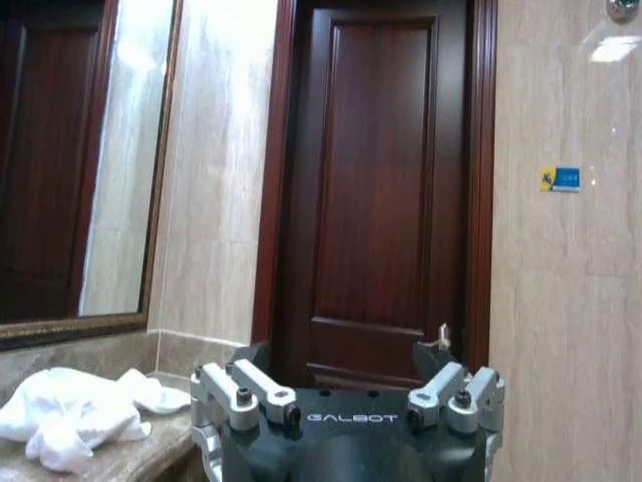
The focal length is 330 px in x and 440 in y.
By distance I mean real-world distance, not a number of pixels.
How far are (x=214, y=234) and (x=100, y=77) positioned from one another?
2.280 feet

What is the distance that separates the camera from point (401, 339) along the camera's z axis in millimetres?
1152

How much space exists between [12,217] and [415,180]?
5.640 feet

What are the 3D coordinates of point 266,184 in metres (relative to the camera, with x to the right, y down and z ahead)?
(-0.217, -0.166, 1.181)

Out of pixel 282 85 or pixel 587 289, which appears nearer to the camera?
pixel 587 289

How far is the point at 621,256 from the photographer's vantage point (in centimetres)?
99.8

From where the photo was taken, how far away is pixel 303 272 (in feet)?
4.093

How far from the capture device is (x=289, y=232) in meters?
1.271

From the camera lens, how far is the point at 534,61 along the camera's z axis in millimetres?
1049

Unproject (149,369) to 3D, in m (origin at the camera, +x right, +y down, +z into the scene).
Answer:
(-0.614, 0.324, 1.123)

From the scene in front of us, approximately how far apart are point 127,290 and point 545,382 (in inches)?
55.99

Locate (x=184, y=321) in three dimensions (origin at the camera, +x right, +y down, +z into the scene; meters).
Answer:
(-0.518, 0.210, 1.180)

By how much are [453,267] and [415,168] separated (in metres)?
0.309

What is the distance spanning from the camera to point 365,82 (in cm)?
128.4

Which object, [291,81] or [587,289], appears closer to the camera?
[587,289]

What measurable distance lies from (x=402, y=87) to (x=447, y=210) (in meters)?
0.398

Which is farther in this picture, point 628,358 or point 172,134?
point 172,134

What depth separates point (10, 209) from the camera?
1.412 metres

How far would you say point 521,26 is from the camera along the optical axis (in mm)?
1090

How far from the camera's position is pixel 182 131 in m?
1.265

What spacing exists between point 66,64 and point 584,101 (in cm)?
204.3
